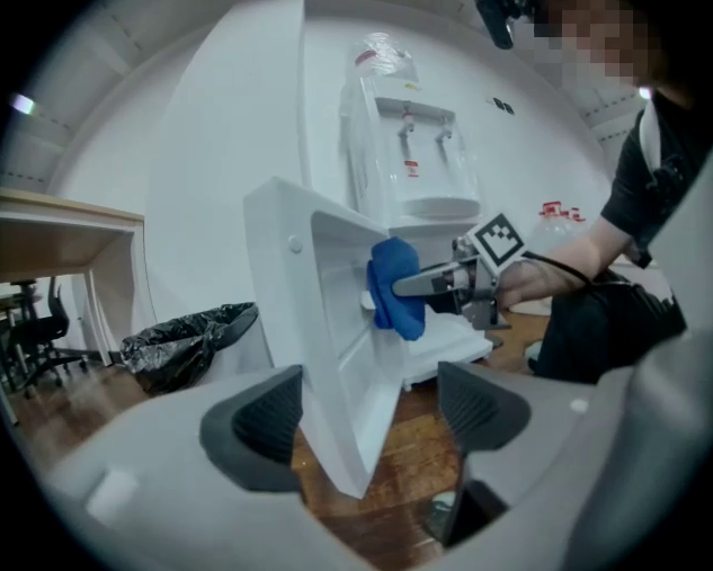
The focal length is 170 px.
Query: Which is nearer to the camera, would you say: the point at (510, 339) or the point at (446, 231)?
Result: The point at (446, 231)
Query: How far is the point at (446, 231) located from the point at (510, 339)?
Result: Around 0.467m
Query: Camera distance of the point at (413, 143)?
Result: Around 0.347m
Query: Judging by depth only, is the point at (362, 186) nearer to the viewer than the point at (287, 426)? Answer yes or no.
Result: No
